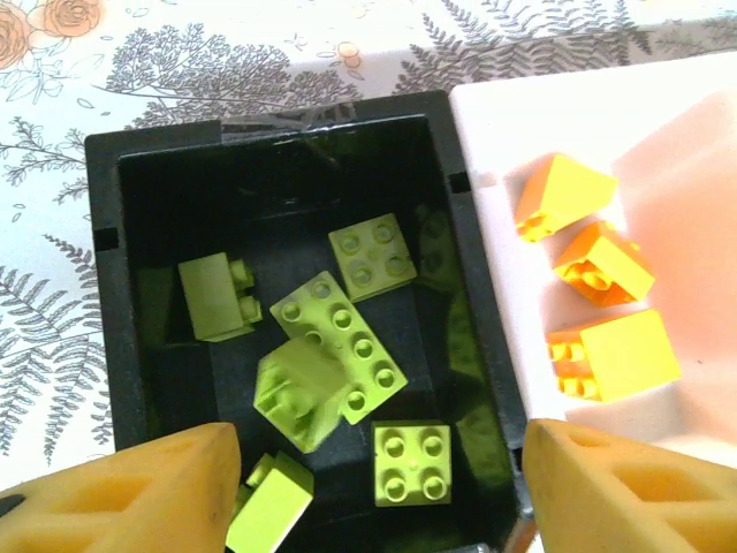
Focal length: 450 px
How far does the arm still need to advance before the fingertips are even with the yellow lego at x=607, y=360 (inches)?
3 in
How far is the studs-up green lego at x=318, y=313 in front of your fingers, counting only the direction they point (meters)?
0.10 m
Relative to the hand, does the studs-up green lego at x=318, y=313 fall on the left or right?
left
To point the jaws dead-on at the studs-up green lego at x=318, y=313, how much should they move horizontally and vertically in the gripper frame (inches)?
1 in to the left; 1 in down
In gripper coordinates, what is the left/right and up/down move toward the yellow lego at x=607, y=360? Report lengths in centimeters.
10 cm to the right; 4 cm down
